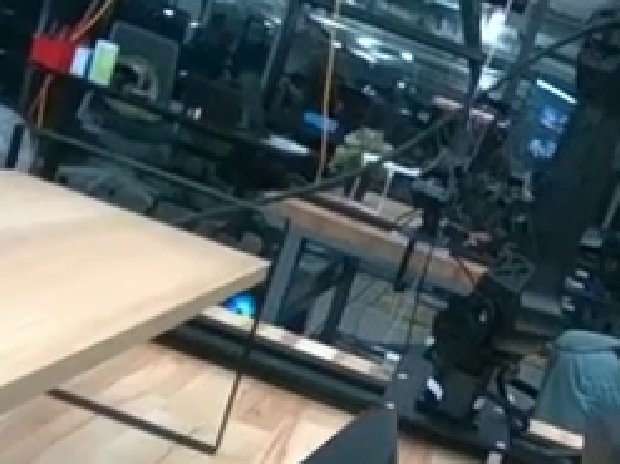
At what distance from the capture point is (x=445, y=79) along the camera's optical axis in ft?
12.743

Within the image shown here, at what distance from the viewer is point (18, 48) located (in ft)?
14.426

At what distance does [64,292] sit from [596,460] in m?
0.312

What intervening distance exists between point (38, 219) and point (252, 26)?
367.8 centimetres

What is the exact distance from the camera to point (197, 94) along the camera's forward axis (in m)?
4.101

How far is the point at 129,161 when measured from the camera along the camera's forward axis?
164.22 inches

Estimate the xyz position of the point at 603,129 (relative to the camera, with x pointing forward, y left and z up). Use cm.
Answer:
(67.7, -25.1, 8.8)

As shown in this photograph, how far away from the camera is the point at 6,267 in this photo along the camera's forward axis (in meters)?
0.385

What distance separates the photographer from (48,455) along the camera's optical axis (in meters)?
0.530

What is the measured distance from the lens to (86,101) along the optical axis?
4.229 m

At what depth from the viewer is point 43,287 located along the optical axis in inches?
14.67

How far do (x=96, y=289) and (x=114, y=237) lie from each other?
116 mm

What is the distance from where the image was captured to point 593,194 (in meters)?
0.693

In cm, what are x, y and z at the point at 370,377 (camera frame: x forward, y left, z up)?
(81.5, -6.2, -14.8)

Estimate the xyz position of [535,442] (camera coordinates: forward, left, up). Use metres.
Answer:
(0.748, -0.218, -0.203)

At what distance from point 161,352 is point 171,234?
249 mm

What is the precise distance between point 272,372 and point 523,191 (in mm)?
293

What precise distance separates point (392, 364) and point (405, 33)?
3227 mm
